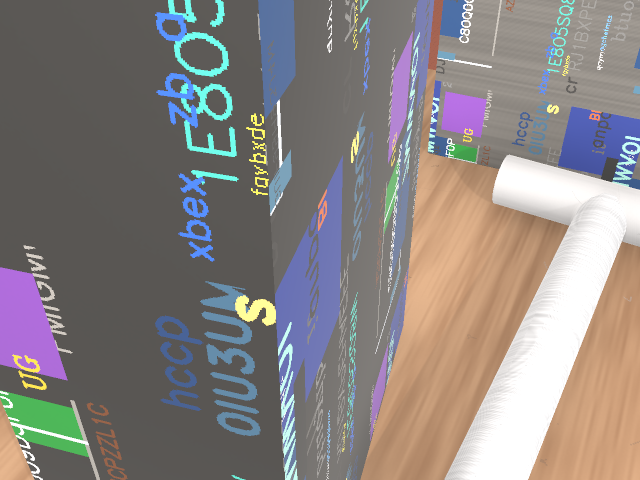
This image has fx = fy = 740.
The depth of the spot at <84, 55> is 0.095 metres.
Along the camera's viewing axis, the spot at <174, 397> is 0.136 metres out.
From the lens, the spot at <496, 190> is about 0.386 metres away.
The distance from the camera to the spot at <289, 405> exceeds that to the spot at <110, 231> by 0.021 metres.
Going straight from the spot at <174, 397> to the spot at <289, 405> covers 0.021 metres.
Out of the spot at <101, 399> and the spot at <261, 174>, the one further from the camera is the spot at <101, 399>.
